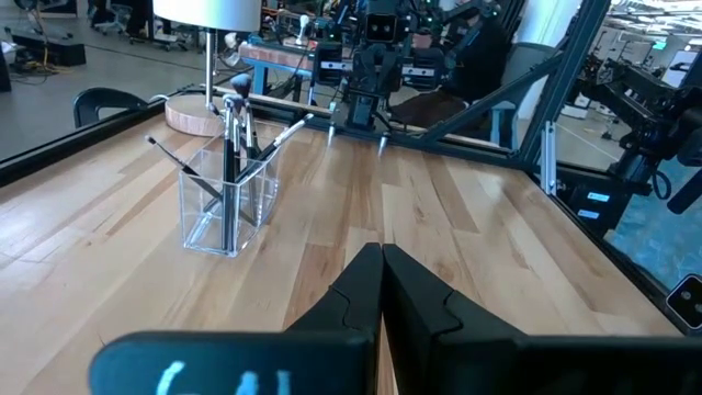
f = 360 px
Query: How much farther from the camera is the surface at column 440, row 226 than the dark housing near column 221, row 368? Measure in centimeters. Tell me briefly.
Result: Close to 43.5 cm.
Query: So how far away from us is the surface at column 151, row 89 in this picture? Measure in centimeters. Answer in a sentence.
Result: It's roughly 334.2 cm from the lens.
Query: Is the surface at column 60, row 124 nearer to the point the photo was taken from than the surface at column 27, row 35? Reply YES or NO.
Result: YES.
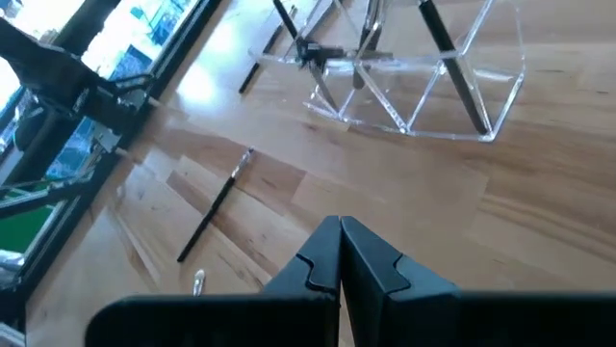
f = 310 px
Query: How much farther from the camera is the surface at column 141, row 193 than the tray near column 414, row 87? Measure in centimeters. Tell me briefly.
Result: Close to 20.9 cm.
Query: So how far away from us is the surface at column 345, row 333 in this picture? Measure in centimeters. Answer in a sentence.
Result: It's roughly 19.4 cm from the lens.
Query: Is the surface at column 527, row 238 nearer to the point the photo was taken from than the surface at column 334, row 124? Reply YES or NO.
Result: YES.
